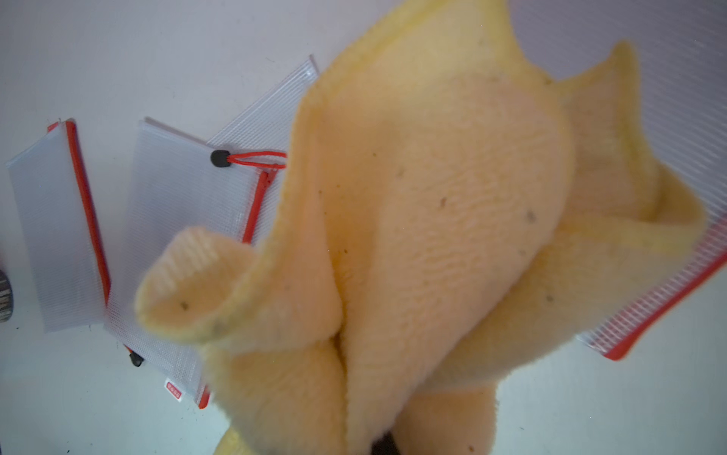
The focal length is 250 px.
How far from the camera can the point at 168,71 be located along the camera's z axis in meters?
0.27

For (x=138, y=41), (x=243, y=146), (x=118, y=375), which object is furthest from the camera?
(x=118, y=375)

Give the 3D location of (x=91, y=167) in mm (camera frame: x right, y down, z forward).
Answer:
(-336, -71, 323)

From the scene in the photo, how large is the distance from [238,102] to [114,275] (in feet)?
0.87

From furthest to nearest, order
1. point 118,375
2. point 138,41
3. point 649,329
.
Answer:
point 118,375 → point 138,41 → point 649,329

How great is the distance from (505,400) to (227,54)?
37.2cm

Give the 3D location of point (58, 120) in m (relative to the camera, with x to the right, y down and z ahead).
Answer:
(-0.396, -0.133, 0.339)

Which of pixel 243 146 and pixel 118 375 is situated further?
pixel 118 375

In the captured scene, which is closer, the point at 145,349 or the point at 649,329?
the point at 649,329

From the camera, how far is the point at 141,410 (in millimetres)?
322

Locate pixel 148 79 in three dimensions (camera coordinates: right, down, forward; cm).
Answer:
(-23.1, -15.4, 28.4)

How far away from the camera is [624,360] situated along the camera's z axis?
16.8 centimetres

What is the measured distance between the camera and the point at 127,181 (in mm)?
303

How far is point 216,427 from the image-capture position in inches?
11.21

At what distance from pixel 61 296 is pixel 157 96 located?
31.2 centimetres

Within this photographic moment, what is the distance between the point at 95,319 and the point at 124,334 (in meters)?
0.06

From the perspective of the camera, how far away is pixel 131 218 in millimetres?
305

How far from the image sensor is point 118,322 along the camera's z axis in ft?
1.06

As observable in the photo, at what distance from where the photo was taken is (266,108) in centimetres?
23.9

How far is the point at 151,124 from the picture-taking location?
0.937ft

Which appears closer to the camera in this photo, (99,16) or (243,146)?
(243,146)

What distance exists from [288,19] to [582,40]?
22.5cm

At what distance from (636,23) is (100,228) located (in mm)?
538
